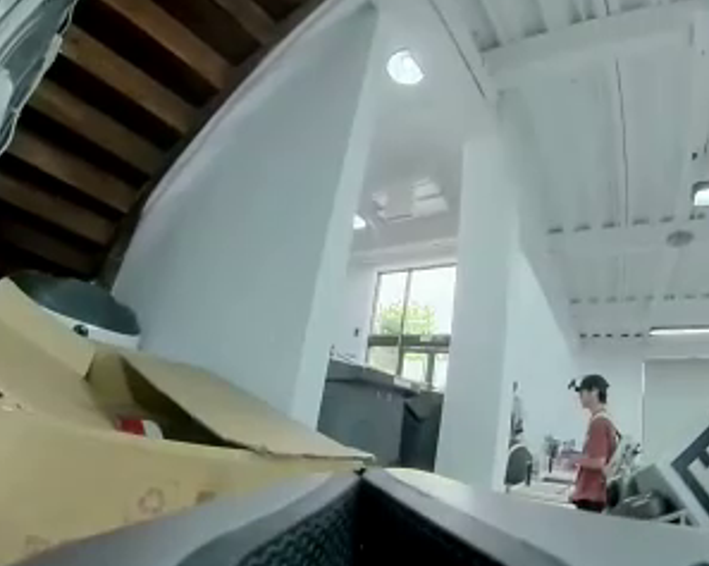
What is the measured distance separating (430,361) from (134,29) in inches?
175.07

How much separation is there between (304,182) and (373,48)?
0.60 m

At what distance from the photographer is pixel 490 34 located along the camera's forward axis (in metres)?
1.52

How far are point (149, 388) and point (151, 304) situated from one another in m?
0.85

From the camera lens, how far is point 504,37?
151.5 centimetres

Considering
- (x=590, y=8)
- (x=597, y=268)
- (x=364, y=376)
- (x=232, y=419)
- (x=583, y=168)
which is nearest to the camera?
(x=232, y=419)

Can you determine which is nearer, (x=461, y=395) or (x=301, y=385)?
(x=301, y=385)

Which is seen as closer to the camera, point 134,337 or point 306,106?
point 134,337

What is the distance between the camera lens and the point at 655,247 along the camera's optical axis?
2.49 metres

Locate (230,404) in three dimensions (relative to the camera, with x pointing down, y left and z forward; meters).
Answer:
(0.222, 0.227, 0.616)

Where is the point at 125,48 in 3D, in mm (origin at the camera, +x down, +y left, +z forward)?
(-1016, 970, 1240)

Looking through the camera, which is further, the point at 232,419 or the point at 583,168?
the point at 583,168

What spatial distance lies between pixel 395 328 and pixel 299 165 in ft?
13.54

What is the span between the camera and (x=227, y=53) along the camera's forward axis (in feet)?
4.65

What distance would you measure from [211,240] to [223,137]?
695 millimetres

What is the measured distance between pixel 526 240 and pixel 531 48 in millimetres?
1508

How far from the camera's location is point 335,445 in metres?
0.57

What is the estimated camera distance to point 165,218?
175.4cm

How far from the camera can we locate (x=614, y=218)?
2594mm

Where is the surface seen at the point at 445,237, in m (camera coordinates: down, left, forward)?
(-0.594, -1.176, 4.592)

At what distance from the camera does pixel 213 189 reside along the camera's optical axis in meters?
1.49

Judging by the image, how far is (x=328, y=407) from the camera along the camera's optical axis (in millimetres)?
1016

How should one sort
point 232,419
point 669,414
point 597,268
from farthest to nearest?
point 669,414 → point 597,268 → point 232,419
